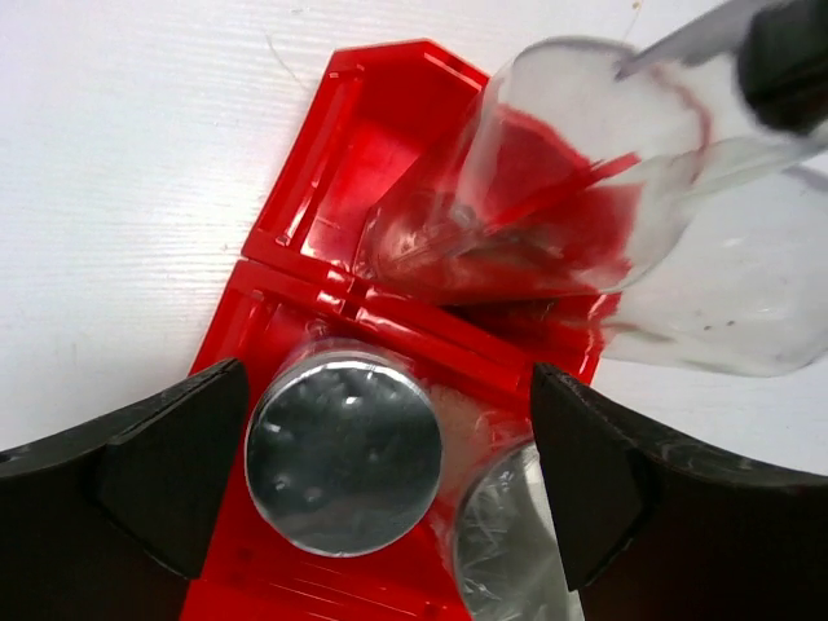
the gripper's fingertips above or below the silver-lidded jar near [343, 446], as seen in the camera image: above
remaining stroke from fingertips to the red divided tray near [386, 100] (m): 0.166
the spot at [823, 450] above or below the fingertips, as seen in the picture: below
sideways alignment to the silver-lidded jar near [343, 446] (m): left: 0.011
